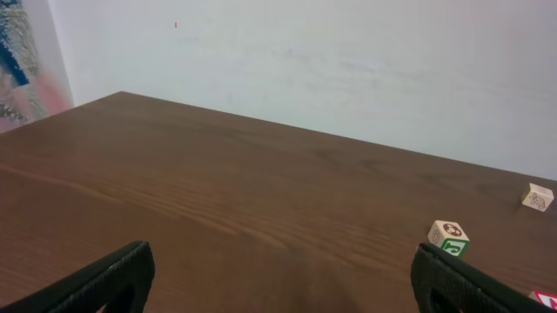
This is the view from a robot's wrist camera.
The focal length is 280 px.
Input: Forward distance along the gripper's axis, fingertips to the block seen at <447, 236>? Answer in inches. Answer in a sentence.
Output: The gripper's remaining advance to be level with the block seen at <447, 236> is 7.3 inches.
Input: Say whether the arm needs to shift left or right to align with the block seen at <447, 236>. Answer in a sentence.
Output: For alignment with the block seen at <447, 236>, the direction of travel is right.
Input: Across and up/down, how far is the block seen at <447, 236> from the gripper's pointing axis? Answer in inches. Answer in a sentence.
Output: Aligning the claw with the block seen at <447, 236> in the gripper frame takes 7.7 inches right and 6.1 inches down.
